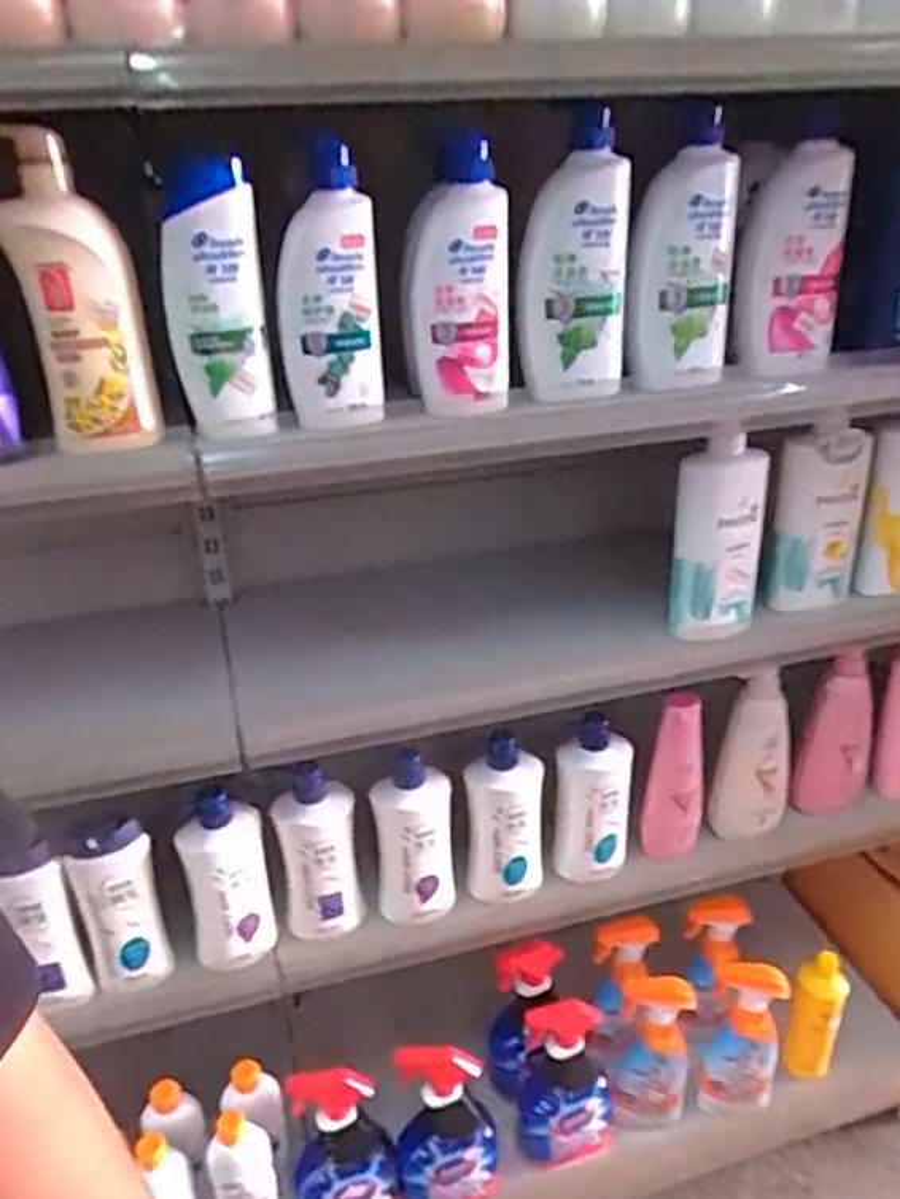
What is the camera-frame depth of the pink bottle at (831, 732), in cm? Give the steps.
Opposite edges: (845, 650), (823, 815)
Actual size across the line of sight ≈ 22.6 cm
Apparent size = √((845 - 823)² + (815 - 650)²) = 166 px
Focal length ≈ 920 px
Depth = focal length · actual size / apparent size = 920 · 22.6 / 166 = 125.3 cm
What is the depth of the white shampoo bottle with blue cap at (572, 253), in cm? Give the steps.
Opposite edges: (582, 107), (567, 402)
Actual size across the line of sight ≈ 25.7 cm
Apparent size = √((582 - 567)² + (402 - 107)²) = 295 px
Depth = focal length · actual size / apparent size = 920 · 25.7 / 295 = 80.1 cm
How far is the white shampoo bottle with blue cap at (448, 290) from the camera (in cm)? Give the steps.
Opposite edges: (457, 132), (457, 416)
Actual size across the line of sight ≈ 23.7 cm
Apparent size = 416 - 132 = 284 px
Depth = focal length · actual size / apparent size = 920 · 23.7 / 284 = 76.8 cm
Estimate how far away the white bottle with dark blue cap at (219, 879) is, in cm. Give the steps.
Opposite edges: (211, 785), (238, 968)
Actual size across the line of sight ≈ 19.9 cm
Apparent size = √((238 - 211)² + (968 - 785)²) = 185 px
Depth = focal length · actual size / apparent size = 920 · 19.9 / 185 = 99.0 cm
